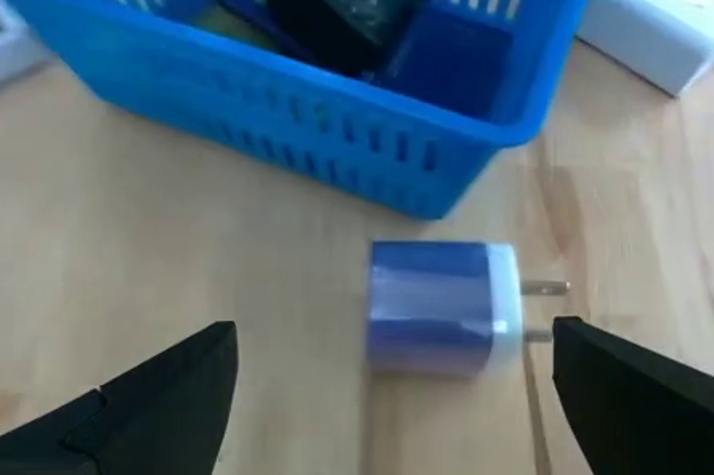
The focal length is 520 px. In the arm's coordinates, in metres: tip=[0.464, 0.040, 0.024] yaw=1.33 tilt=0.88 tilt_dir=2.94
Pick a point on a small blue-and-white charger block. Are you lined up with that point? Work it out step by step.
Small blue-and-white charger block: at (443, 308)
Going straight down, the gripper lands at: (405, 364)
Offset right in the picture ≈ 0.008 m
Offset up in the picture ≈ 0.009 m
Picture right, in the arm's axes = (cos(yaw), sin(yaw)) = (cos(1.33), sin(1.33)) = (0.238, 0.971)
Picture up, in the arm's axes = (-sin(yaw), cos(yaw)) = (-0.971, 0.238)
Move = offset right · picture right + offset up · picture up = 0.008 · (0.238, 0.971) + 0.009 · (-0.971, 0.238) = (-0.007, 0.010) m
New position = tip + move = (0.464, 0.040) + (-0.007, 0.010) = (0.457, 0.050) m
Distance to move = √((-0.007)² + 0.010²) = 0.012 m
Lined up (within 0.02 m)? 0.012 < 0.02, so yes
